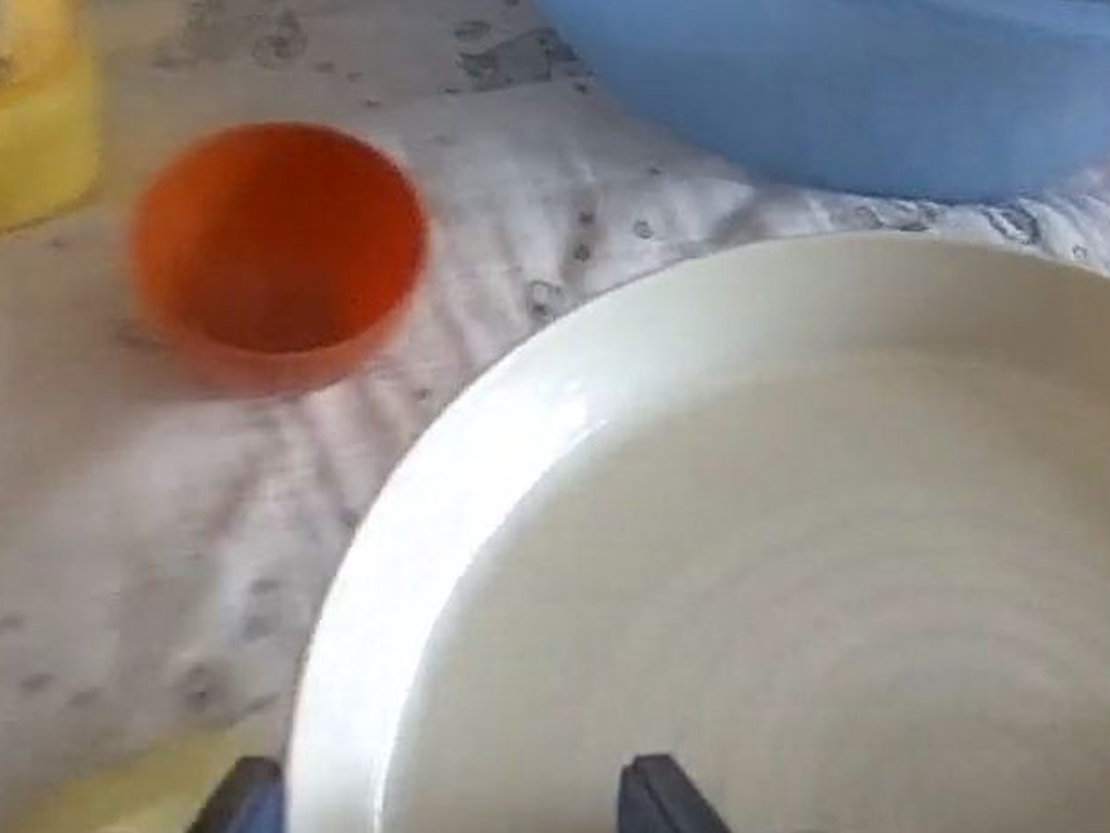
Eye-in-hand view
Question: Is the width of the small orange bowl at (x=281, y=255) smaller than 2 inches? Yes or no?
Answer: no

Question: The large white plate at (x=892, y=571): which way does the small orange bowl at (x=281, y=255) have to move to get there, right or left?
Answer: right

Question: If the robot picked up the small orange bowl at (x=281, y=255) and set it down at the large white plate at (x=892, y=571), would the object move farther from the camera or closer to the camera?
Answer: closer

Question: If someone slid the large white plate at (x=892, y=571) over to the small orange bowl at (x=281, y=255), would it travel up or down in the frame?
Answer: up

